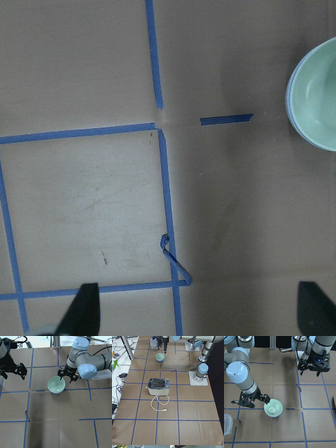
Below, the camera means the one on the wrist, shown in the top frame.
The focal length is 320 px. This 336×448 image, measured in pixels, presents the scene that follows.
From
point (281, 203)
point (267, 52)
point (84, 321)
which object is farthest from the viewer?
point (281, 203)

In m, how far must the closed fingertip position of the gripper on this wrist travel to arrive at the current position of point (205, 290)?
0.359

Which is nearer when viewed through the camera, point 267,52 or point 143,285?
point 267,52

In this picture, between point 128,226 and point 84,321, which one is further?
point 128,226

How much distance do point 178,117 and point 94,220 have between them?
0.639 ft

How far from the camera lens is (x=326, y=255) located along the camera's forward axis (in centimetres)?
47.7

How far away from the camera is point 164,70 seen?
44.4 cm

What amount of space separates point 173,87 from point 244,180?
6.50 inches

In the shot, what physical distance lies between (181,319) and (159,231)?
5.74 inches

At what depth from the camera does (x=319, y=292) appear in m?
0.131

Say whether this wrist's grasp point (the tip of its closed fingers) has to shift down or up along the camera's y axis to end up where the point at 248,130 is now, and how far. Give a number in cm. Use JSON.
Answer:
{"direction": "up", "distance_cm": 11.1}

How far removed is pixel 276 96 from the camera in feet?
1.462

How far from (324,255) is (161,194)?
0.854 ft

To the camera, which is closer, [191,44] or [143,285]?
[191,44]

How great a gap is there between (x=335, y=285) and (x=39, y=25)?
56.9 cm

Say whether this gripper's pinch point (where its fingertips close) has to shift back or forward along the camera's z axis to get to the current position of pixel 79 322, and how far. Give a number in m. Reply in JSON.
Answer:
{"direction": "back", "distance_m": 0.044}

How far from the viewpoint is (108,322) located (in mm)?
507

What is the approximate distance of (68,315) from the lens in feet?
0.385

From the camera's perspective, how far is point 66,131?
0.462 meters

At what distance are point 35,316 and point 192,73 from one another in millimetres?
439

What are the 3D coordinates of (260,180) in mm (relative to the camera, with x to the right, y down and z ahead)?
(133, 18, 463)

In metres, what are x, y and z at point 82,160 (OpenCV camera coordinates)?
(-0.122, -0.011, 0.468)

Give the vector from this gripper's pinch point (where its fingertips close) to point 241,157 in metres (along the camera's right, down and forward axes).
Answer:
(0.088, -0.073, 0.299)

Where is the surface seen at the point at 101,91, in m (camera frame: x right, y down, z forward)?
(-0.093, -0.105, 0.452)

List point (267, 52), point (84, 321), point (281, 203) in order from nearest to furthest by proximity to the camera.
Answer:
point (84, 321) → point (267, 52) → point (281, 203)

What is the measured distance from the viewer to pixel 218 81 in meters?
0.444

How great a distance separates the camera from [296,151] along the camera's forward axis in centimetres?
45.6
